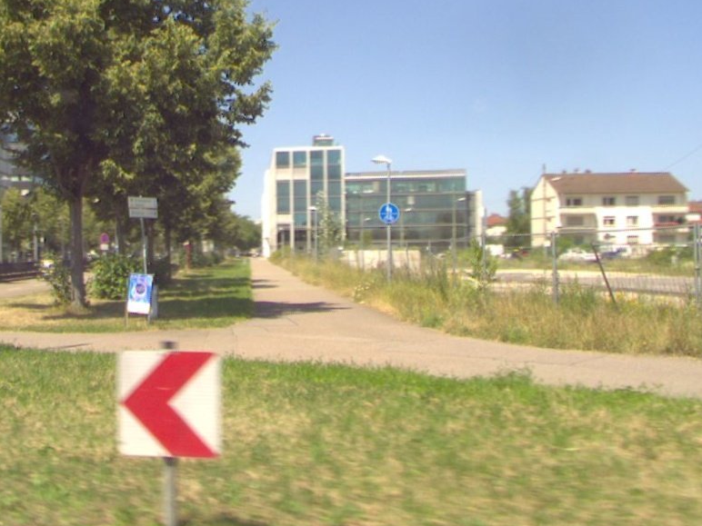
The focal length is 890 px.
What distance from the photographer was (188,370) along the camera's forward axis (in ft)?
40.3

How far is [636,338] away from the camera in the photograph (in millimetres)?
15068

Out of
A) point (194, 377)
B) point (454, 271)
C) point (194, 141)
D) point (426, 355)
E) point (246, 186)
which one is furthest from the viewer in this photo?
point (246, 186)

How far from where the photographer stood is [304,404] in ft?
31.6

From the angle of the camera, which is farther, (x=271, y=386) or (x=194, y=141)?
(x=194, y=141)

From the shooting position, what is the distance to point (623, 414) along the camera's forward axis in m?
9.35

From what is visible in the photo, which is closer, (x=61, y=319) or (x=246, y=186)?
(x=61, y=319)

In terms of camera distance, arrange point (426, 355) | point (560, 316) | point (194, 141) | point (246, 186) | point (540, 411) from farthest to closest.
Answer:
1. point (246, 186)
2. point (194, 141)
3. point (560, 316)
4. point (426, 355)
5. point (540, 411)

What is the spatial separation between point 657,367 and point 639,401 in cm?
377

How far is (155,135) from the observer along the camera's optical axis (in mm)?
22312

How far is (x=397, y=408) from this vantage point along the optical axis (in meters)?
9.53

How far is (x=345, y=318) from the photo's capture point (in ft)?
78.5

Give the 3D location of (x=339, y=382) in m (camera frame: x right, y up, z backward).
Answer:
(-0.17, -1.41, -11.20)

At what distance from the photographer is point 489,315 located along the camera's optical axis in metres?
17.6

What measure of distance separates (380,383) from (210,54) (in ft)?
46.7

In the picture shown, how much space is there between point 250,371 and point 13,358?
4115 millimetres

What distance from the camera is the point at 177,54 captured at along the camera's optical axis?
2437 cm

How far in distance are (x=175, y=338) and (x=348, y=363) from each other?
551 cm

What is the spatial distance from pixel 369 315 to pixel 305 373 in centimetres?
1299

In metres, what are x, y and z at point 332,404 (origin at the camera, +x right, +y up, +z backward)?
(-0.21, -1.38, -9.29)

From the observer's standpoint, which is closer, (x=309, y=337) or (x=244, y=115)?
(x=309, y=337)

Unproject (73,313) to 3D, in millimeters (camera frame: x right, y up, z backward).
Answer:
(-7731, -1389, -24124)

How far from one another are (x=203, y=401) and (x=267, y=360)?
3.42 m
